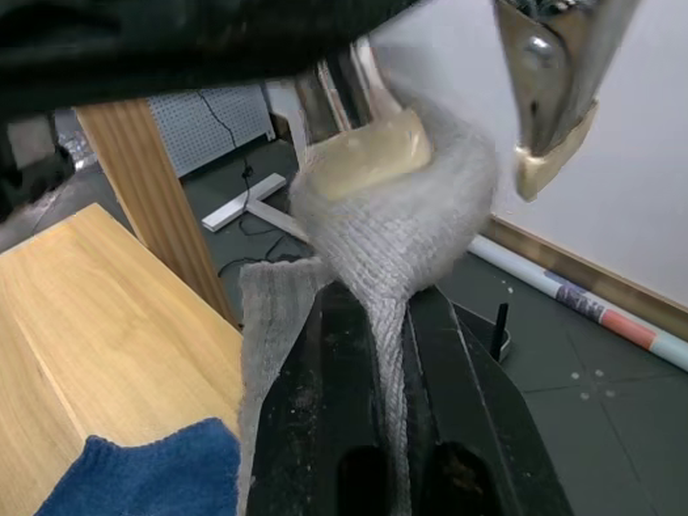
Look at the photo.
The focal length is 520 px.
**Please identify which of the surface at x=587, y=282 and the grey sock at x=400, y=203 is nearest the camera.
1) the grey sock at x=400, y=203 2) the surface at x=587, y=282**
1) the grey sock at x=400, y=203

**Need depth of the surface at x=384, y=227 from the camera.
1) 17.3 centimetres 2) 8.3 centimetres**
2) 8.3 centimetres

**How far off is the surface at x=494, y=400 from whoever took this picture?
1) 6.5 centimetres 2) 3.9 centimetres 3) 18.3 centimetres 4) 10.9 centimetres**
1) 6.5 centimetres

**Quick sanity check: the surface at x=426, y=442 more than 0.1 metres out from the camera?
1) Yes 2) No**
2) No

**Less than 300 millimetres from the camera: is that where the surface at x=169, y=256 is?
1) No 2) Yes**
1) No

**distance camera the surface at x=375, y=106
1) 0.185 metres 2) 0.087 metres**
2) 0.087 metres

